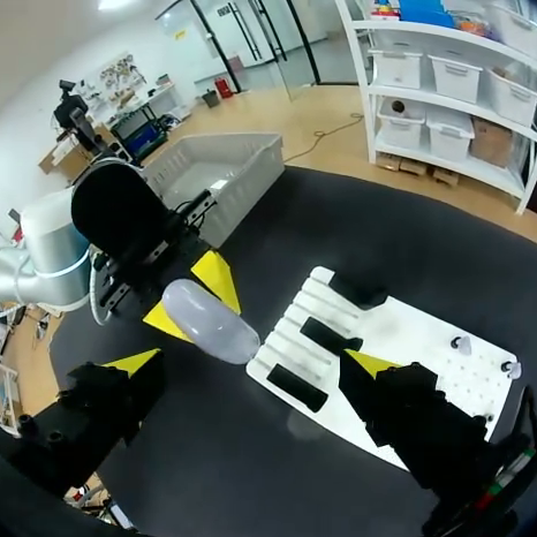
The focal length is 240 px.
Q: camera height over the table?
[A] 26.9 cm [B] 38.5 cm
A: A
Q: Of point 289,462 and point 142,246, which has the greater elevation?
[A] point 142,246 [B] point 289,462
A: A
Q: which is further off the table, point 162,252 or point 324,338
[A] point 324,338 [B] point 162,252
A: B
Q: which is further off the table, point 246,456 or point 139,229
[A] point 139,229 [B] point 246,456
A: A
